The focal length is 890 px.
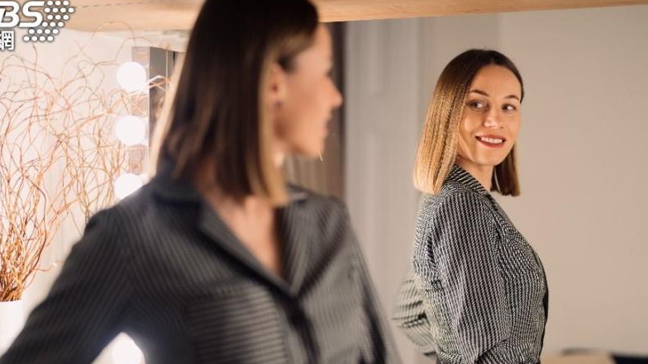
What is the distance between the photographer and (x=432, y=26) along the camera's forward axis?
247cm

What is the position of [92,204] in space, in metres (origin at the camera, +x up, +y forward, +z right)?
(-0.06, 2.39, -0.63)

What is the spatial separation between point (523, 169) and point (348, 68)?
830 mm

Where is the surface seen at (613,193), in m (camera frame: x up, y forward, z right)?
(-0.03, 2.34, 0.76)

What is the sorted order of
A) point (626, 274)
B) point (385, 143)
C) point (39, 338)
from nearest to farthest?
point (39, 338), point (626, 274), point (385, 143)

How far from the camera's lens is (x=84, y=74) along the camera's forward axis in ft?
7.90

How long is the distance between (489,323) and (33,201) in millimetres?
1326

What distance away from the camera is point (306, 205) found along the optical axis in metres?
1.19

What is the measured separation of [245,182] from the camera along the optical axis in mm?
1057

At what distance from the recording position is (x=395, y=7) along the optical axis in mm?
1959

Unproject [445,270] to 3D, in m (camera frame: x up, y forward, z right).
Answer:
(-0.16, 1.65, 0.22)

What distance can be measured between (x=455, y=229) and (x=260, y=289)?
663mm

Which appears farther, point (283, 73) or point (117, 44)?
point (117, 44)

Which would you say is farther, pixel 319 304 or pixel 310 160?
pixel 310 160

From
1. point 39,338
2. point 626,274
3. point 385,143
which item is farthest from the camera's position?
point 385,143

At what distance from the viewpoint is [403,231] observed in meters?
2.87

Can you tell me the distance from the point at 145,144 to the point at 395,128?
0.90m

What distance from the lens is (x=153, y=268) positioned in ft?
3.47

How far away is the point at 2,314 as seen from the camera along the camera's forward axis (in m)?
2.25

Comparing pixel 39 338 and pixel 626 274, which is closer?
pixel 39 338

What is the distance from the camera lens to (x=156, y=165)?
1.14 m

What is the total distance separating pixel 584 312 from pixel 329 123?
111 cm

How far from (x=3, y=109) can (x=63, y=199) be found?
292mm
